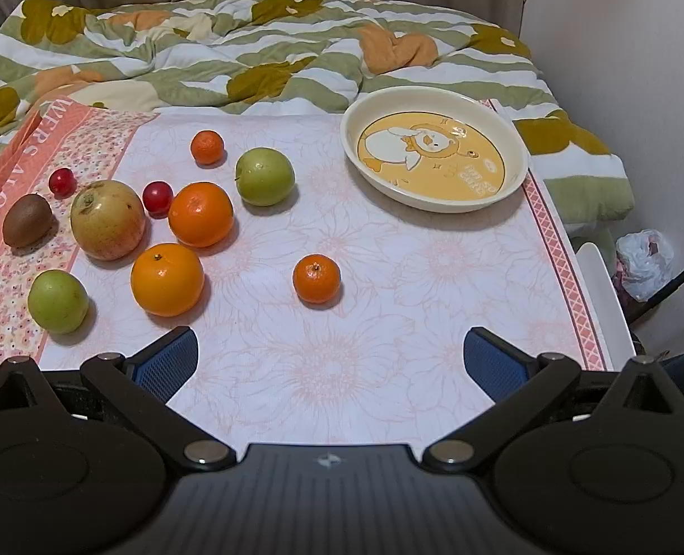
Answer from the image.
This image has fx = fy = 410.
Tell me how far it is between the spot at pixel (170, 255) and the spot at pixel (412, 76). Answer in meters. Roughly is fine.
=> Approximately 0.80m.
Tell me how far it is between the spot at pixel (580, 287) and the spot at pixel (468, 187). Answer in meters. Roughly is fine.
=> Approximately 0.15m.
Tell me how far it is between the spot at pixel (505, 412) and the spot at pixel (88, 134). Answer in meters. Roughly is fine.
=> Approximately 0.56m.
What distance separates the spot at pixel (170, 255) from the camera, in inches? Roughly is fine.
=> Approximately 12in.
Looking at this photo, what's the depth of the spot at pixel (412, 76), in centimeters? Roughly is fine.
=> Approximately 89cm.
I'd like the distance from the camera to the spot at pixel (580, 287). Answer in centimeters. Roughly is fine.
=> Approximately 34cm.
